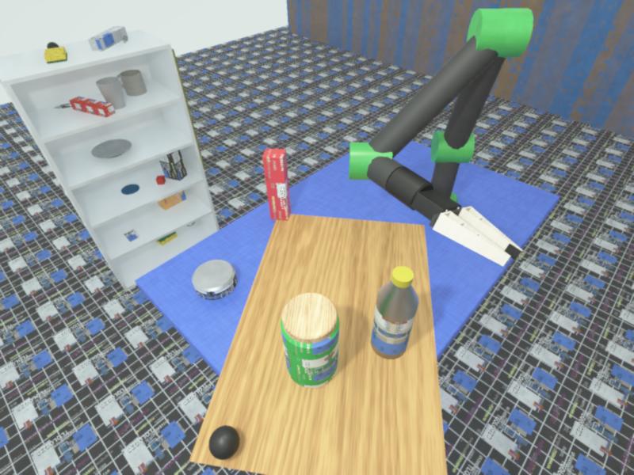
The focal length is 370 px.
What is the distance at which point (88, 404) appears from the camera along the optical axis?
1478mm

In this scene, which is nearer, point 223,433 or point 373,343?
point 223,433

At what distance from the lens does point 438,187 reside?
34.19 inches

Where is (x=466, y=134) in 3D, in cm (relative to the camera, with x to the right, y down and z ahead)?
(30.4, -21.0, 75.1)

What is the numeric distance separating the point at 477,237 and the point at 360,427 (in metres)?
0.329

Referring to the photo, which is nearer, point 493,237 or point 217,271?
point 493,237

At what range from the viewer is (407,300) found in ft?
1.769

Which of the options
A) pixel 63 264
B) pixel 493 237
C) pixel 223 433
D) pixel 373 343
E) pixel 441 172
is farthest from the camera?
pixel 63 264

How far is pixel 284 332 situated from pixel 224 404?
0.171 meters

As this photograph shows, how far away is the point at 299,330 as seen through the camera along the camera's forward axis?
508 millimetres

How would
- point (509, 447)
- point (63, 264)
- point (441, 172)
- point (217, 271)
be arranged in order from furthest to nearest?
point (63, 264) → point (509, 447) → point (441, 172) → point (217, 271)

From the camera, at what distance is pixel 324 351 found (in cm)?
52.5

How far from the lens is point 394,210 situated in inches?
36.51

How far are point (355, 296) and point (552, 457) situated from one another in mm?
1161

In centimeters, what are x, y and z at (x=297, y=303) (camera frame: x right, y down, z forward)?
(-2.8, 9.7, 54.2)

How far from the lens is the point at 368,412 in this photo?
568 mm

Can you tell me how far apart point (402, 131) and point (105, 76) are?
1.553m

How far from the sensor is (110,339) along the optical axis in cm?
169.5

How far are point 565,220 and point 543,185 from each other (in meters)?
0.367

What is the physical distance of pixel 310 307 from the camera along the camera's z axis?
53.6 cm

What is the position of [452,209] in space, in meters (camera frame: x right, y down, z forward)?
(0.213, -0.044, 0.580)

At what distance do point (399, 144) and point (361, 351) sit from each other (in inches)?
14.52
